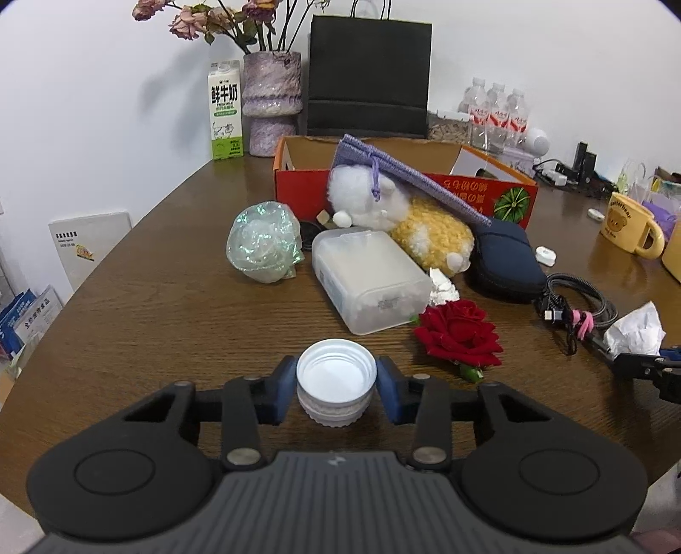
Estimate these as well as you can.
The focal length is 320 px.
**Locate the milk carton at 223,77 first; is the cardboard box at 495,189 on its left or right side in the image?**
Right.

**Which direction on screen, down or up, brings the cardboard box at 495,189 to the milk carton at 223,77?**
Up.

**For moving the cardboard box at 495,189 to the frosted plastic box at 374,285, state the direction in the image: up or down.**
Down.

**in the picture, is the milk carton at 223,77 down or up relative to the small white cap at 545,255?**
Up.

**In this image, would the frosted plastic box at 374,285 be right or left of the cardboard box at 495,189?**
Left.

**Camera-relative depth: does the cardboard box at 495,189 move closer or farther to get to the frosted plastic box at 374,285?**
Closer.

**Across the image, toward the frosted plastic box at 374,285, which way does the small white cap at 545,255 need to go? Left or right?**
Left.

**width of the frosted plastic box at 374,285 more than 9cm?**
No.

